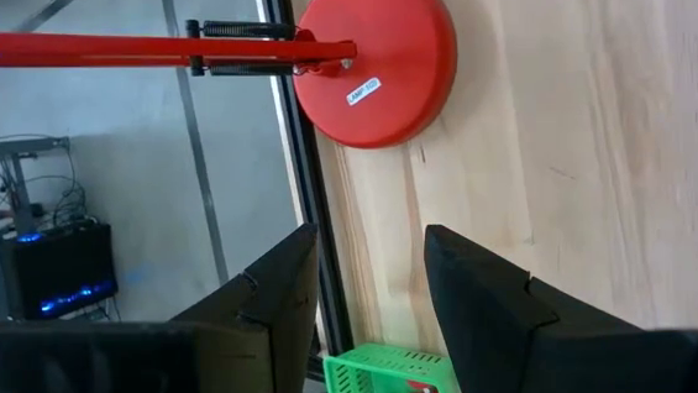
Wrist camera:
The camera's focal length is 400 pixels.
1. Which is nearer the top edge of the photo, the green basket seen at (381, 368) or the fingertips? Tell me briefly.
The fingertips are closer to the top edge than the green basket seen at (381, 368).
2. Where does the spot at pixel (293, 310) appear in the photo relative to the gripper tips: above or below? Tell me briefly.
The spot at pixel (293, 310) appears below the gripper tips in the photo.
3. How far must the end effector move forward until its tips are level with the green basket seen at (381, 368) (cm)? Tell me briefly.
About 16.1 centimeters along the axis.
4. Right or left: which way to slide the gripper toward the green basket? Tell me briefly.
The answer is right.
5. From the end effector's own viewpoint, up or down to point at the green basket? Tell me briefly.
Go down to aim at the green basket.
